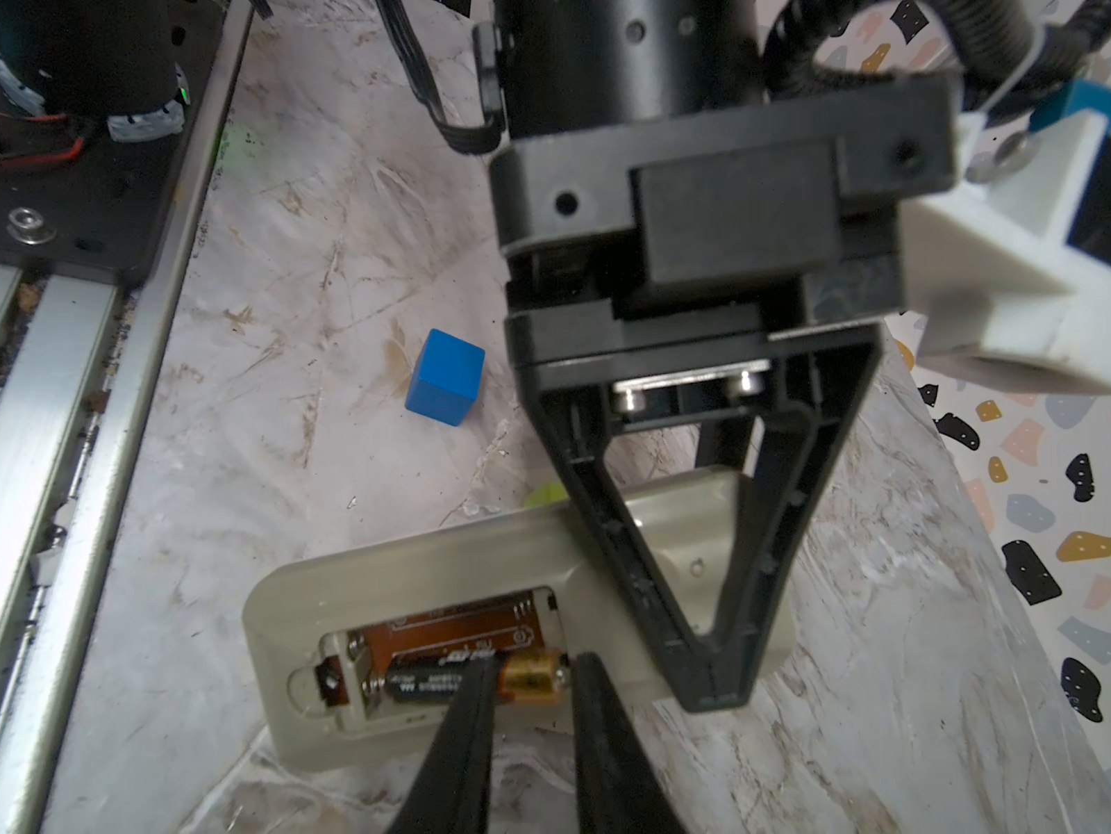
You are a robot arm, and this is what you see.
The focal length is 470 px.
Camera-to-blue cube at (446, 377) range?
roughly 0.226 m
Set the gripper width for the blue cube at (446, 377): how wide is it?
roughly 0.032 m
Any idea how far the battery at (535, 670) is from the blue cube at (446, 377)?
roughly 0.146 m
